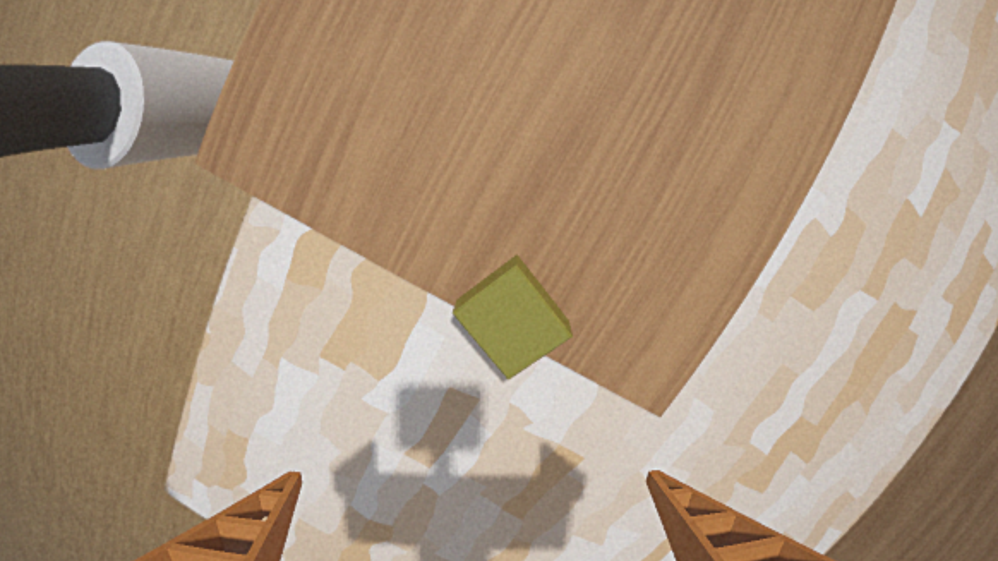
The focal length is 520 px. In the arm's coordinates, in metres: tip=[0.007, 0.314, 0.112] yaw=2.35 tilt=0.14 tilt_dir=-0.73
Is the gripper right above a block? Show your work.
Block: at (513, 318)
Where the gripper would land: (501, 311)
Offset right in the image ~ 0.006 m
Offset up in the image ~ -0.003 m
Image right, in the arm's axes = (cos(yaw), sin(yaw)) = (cos(2.35), sin(2.35)) = (-0.703, 0.711)
Image up, in the arm's axes = (-sin(yaw), cos(yaw)) = (-0.711, -0.703)
Move = offset right * image right + offset up * image up = 0.006 * (-0.703, 0.711) + (-0.003) * (-0.711, -0.703) = (-0.002, 0.006) m
Goal = tip + move = (0.007, 0.314) + (-0.002, 0.006) = (0.005, 0.320) m
Length of the move = sqrt((-0.002)**2 + 0.006**2) = 0.006 m
Lined up (within 0.02 m)? 0.006 < 0.02, so yes
